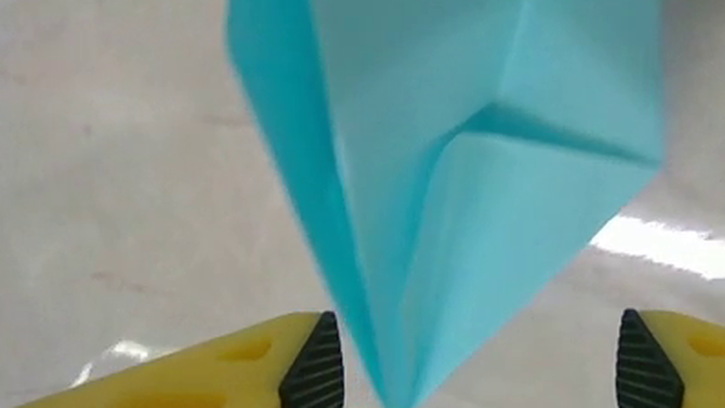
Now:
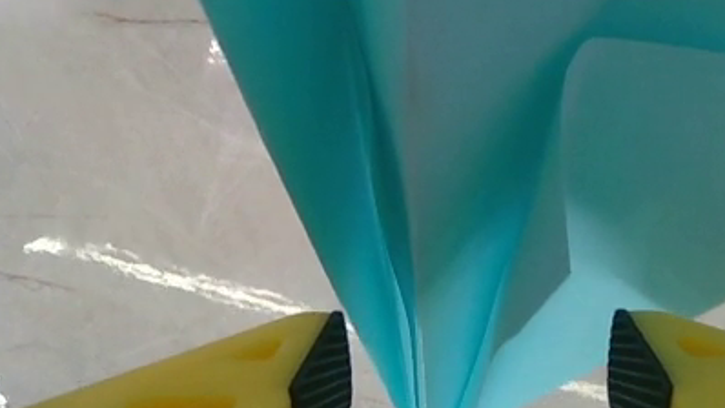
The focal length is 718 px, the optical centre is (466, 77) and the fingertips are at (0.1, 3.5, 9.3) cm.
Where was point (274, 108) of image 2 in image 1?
[297, 174]
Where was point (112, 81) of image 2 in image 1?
[206, 158]
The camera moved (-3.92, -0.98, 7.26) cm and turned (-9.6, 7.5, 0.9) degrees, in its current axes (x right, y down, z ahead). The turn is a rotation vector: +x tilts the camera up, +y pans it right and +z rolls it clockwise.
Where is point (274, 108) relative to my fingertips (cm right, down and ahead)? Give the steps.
In image 1: (297, 174)
Lens distortion: small
Without the rotation = (297, 174) rotated by (9.6, -7.5, -0.9) degrees = (197, 58)
Shift in x = 197 - 274 = -77 px
Pixels from centre = 197 - 466 = -269 px
Depth = (focal length * move right - pixels from centre * move ahead) / shift = (718 * (-3.92) - (-269) * 7.26) / (-77) = (-2814.56 - (-1952.94)) / (-77) = -861.62 / (-77) = 11.2 cm
Right of the camera = (x - centre x) * depth / focal length = (274 - 466) * 11.2 / 718 = -3.0 cm
Down from the camera = (y - centre y) * depth / focal length = (108 - 77) * 11.2 / 718 = 0.5 cm
From the fingertips = (right, down, depth) - fingertips = (-3.0, 0.5, 11.2) - (0.1, 3.5, 9.3) = (-3.1, -3.0, 1.9) cm
Would the fingertips close on that exact spot? no
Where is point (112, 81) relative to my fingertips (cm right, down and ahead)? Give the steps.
In image 1: (206, 158)
Lens distortion: small
Without the rotation = (206, 158) rotated by (9.6, -7.5, -0.9) degrees = (96, 43)
Shift in y = 43 - 81 = -38 px
Pixels from centre = 43 - 77 = -34 px
Depth = (focal length * move down - pixels from centre * move ahead) / shift = (718 * (-0.98) - (-34) * 7.26) / (-38) = (-703.64 - (-246.84)) / (-38) = -456.8 / (-38) = 12.0 cm
Right of the camera = (x - centre x) * depth / focal length = (112 - 466) * 12.0 / 718 = -5.9 cm
Down from the camera = (y - centre y) * depth / focal length = (81 - 77) * 12.0 / 718 = 0.1 cm
From the fingertips = (right, down, depth) - fingertips = (-5.9, 0.1, 12.0) - (0.1, 3.5, 9.3) = (-6.0, -3.4, 2.7) cm
Would the fingertips close on that exact spot? no
